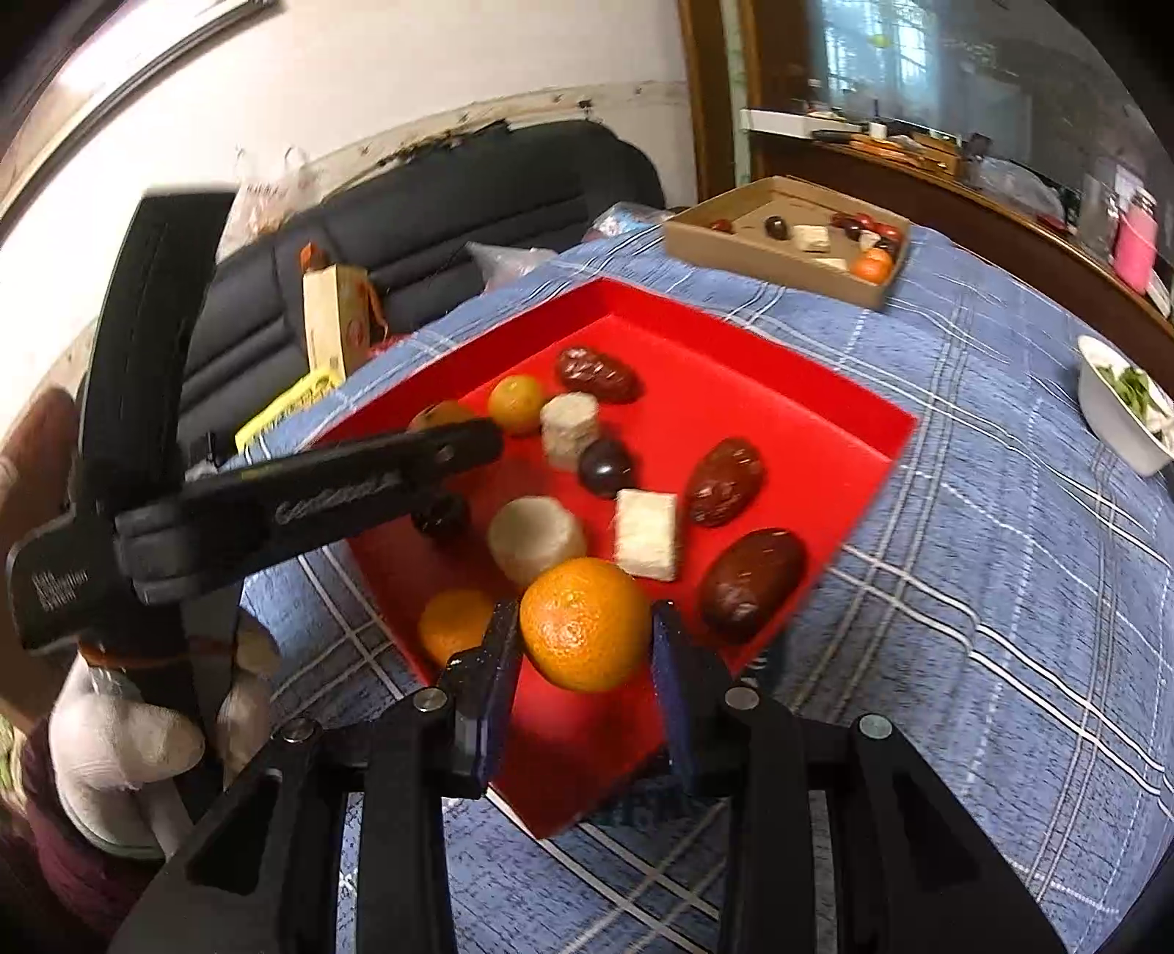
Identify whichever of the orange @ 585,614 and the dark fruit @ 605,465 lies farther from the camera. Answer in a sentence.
Comparing how far the orange @ 585,614 and the dark fruit @ 605,465 are from the camera, the farther is the dark fruit.
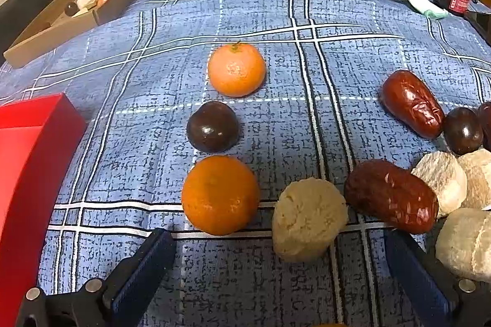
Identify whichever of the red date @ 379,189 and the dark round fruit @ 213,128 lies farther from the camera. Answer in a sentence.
Comparing how far the red date @ 379,189 and the dark round fruit @ 213,128 are from the camera, the farther is the dark round fruit.
